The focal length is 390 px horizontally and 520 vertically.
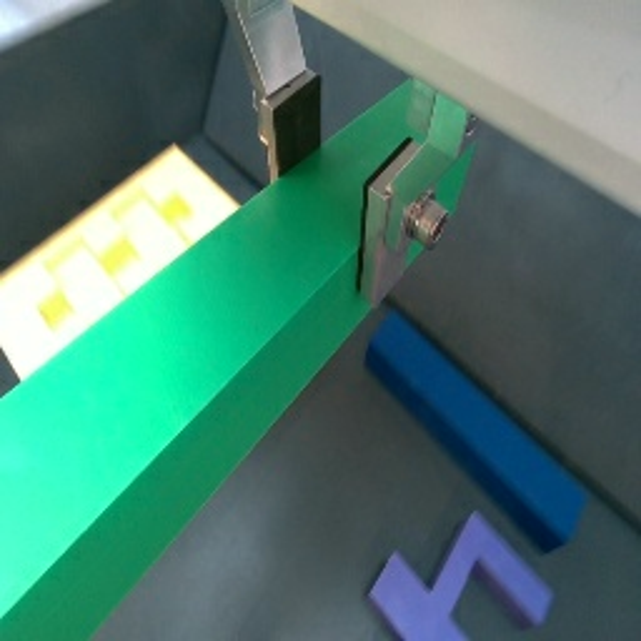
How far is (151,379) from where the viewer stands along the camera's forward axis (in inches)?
4.24

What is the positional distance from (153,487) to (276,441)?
266 millimetres

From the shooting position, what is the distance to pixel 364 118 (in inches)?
6.94

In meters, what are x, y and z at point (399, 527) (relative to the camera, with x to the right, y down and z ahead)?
(0.074, 0.133, 0.333)

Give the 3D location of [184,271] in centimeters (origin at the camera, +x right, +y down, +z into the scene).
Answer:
(-4.3, -1.2, 12.8)

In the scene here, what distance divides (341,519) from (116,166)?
406 millimetres

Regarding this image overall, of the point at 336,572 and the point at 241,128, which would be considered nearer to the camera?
the point at 336,572

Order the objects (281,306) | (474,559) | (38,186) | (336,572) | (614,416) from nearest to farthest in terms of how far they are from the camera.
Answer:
(281,306) → (474,559) → (336,572) → (614,416) → (38,186)

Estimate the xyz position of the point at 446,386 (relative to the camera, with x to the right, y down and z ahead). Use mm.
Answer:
(121, 45, 352)

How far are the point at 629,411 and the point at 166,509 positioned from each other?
0.384 m

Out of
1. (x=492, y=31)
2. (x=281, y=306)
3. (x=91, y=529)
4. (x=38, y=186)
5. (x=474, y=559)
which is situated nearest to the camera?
(x=492, y=31)

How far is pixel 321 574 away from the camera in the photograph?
31.5 centimetres

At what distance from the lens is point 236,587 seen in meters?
0.308

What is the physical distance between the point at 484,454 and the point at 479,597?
0.085m

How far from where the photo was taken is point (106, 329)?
11.6cm

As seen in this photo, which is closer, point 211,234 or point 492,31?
point 492,31

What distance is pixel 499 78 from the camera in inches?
2.45

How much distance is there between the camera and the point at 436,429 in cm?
35.6

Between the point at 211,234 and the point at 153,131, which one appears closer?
the point at 211,234

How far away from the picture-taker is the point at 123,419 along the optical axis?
101 mm

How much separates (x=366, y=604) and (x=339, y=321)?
0.769 feet

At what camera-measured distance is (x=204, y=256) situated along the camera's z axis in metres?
0.132

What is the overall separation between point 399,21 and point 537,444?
0.383m
